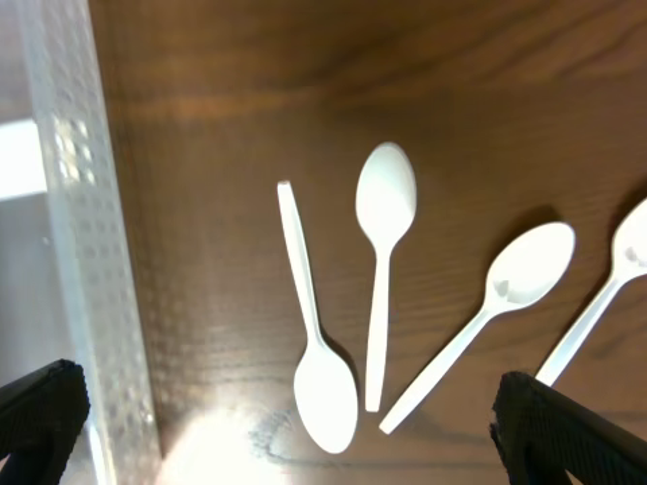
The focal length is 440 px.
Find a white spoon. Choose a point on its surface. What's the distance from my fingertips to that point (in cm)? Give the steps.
Where the fingertips would meet: at (286, 401), depth: about 9.5 cm
White spoon: at (325, 391), depth: about 27.8 cm
Forward = object depth - fingertip depth = 27.8 - 9.5 = 18.3 cm
Right of the fingertips: about 2.5 cm
Down from the fingertips: about 6.1 cm
Distance = sqrt(forward^2 + right^2 + down^2) = sqrt(18.3^2 + 2.5^2 + 6.1^2) = 19.5 cm
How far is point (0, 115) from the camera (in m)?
0.28
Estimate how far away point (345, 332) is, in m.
0.28
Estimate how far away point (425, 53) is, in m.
0.27
